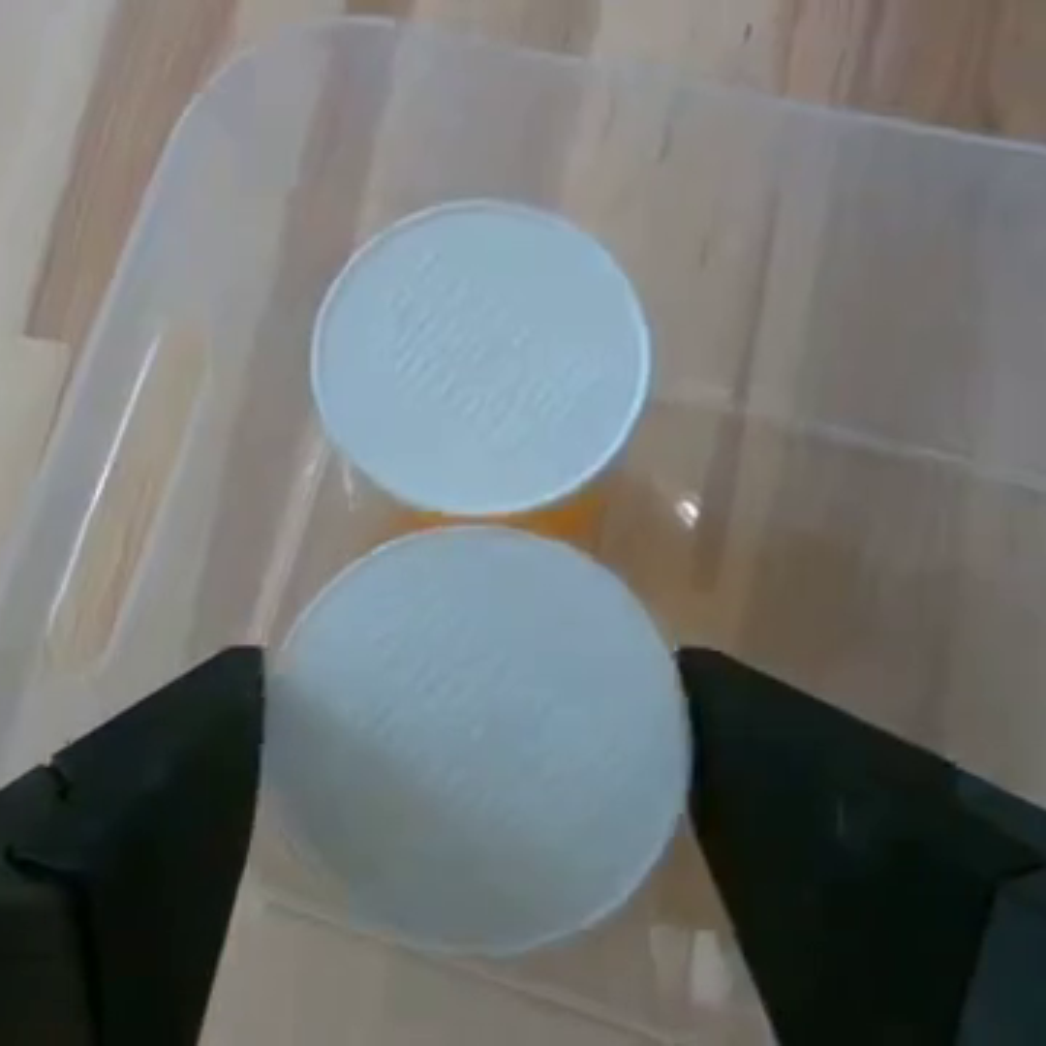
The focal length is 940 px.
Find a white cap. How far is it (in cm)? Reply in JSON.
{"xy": [483, 353], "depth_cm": 11.3}
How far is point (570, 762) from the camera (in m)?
0.094
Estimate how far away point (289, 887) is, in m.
0.170
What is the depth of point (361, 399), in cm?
11.3
